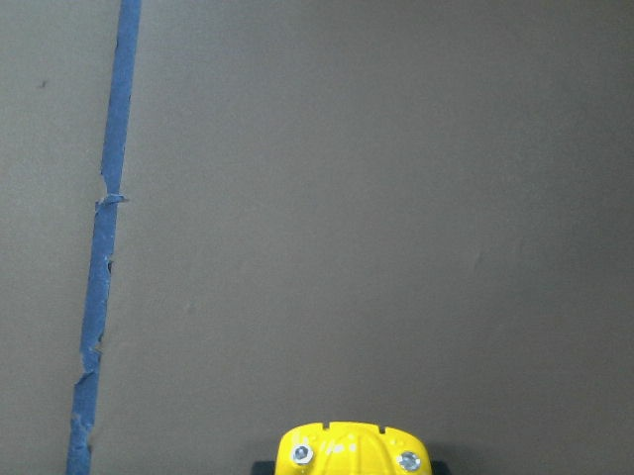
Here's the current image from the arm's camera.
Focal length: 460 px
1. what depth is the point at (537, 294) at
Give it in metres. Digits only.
0.196
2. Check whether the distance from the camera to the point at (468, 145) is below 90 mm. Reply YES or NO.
NO
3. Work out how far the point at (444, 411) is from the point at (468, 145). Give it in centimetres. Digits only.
11.6
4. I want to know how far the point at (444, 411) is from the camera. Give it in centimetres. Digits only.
19.0
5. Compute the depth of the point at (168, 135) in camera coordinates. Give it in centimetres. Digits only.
21.4
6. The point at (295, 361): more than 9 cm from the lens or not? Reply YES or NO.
YES
